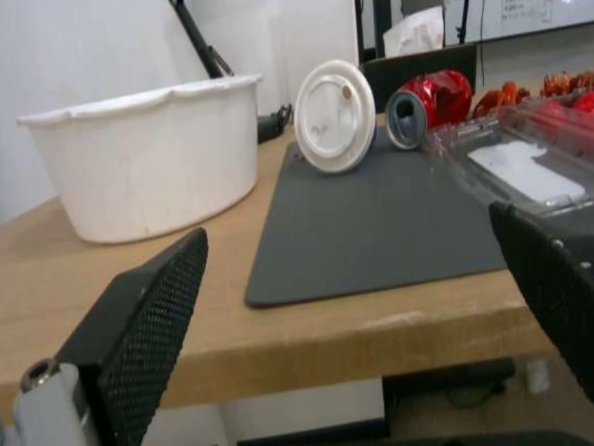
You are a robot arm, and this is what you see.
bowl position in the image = [150, 152]
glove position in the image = Not in this picture
